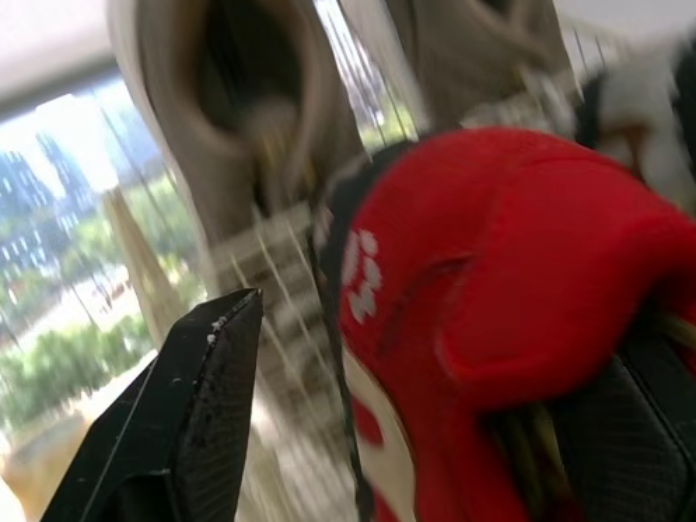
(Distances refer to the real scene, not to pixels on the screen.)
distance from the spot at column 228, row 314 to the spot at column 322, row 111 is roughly 5.4 inches
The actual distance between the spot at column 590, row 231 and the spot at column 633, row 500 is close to 1.3 inches.
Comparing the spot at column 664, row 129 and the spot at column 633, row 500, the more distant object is the spot at column 664, row 129.
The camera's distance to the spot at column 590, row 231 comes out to 2.8 inches.
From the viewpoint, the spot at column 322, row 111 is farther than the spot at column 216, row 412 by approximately 5.2 inches.
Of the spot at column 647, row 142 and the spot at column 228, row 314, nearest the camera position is the spot at column 228, row 314.
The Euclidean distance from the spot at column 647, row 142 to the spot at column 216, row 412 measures 6.7 inches.
